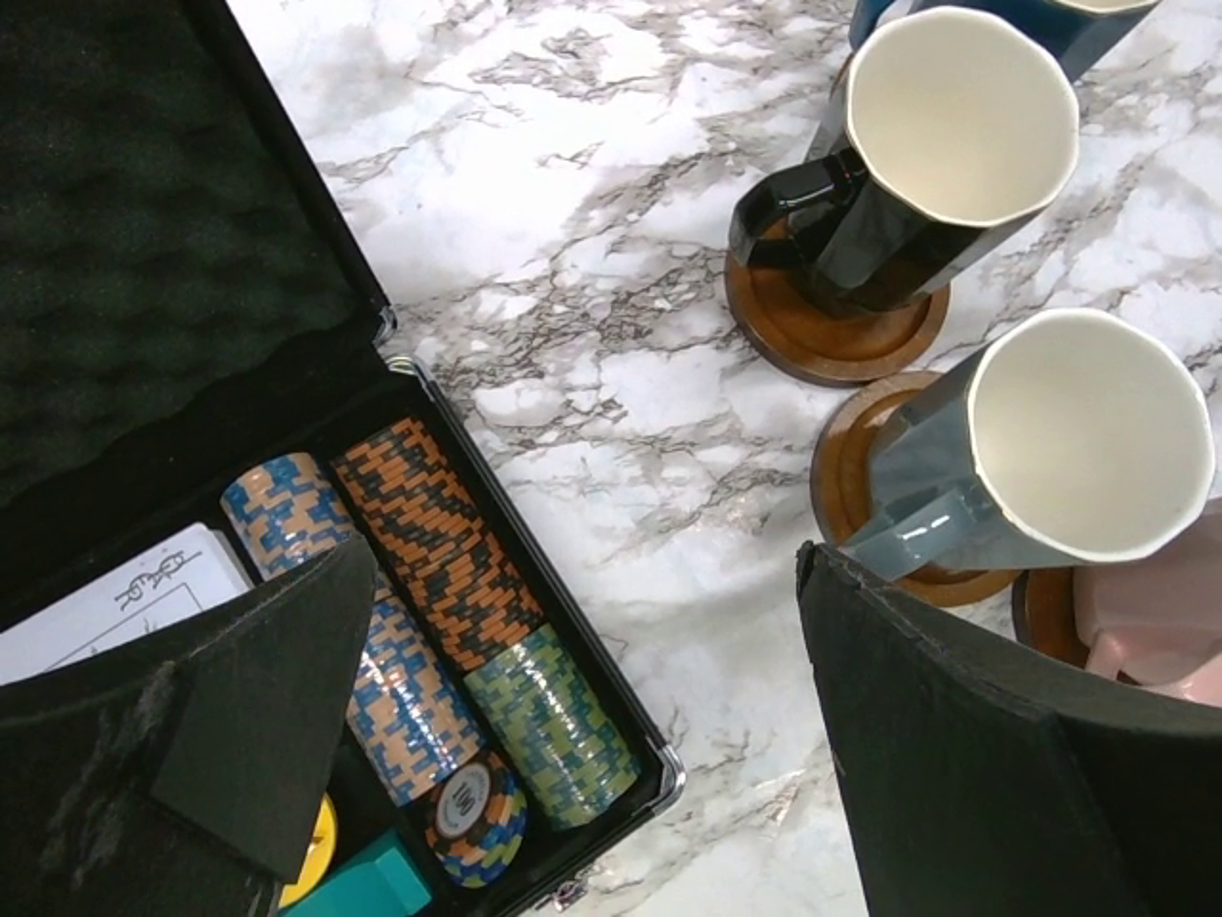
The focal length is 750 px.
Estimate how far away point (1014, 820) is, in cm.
7.0
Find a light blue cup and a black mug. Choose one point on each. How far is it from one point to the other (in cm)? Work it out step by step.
Light blue cup: at (1058, 449), depth ≈ 26.1 cm
Black mug: at (951, 113), depth ≈ 26.4 cm
Difference across the image ≈ 12.5 cm
Depth difference = 26.4 - 26.1 = 0.3 cm
Total distance = √(difference across the image² + depth difference²) = √(12.5² + 0.3²) = 12.5 cm
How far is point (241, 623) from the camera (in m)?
0.100
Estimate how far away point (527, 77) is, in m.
0.377
